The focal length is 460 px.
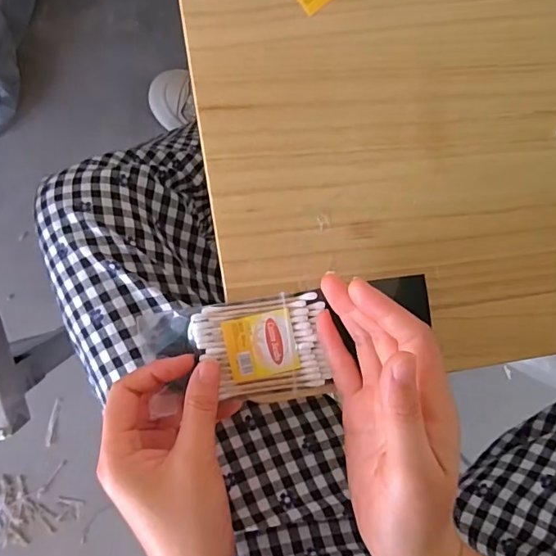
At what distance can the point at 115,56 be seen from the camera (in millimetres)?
749

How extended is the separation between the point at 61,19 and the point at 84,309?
2.083 feet

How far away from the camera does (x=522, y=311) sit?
0.309 m

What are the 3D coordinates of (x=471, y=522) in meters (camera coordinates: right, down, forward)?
(0.133, 0.168, 0.317)

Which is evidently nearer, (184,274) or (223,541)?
(223,541)

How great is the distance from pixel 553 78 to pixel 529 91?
0.019 m

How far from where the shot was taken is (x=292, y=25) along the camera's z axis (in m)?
0.278

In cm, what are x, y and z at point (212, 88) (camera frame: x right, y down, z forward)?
(-3.9, -11.4, 27.5)

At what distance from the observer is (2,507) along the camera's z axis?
806 mm

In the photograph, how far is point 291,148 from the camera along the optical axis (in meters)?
0.284

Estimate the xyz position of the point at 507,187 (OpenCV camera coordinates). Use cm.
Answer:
(14.9, -5.9, 29.9)

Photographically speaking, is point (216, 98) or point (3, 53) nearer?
point (216, 98)

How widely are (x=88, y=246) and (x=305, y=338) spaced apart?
16.8 cm

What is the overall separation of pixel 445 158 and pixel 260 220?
12.4 cm

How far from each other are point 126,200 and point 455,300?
0.248 metres

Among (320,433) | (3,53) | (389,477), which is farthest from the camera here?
(3,53)

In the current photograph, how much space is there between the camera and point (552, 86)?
0.982 ft

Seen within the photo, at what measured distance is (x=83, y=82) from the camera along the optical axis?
2.472ft

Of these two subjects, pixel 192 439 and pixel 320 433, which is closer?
pixel 192 439

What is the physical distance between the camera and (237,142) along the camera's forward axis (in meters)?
0.280

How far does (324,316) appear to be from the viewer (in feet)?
0.925

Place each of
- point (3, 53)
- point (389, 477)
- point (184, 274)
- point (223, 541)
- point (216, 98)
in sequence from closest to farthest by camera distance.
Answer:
point (389, 477)
point (223, 541)
point (216, 98)
point (184, 274)
point (3, 53)

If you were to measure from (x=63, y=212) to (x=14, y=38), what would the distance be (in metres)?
0.582
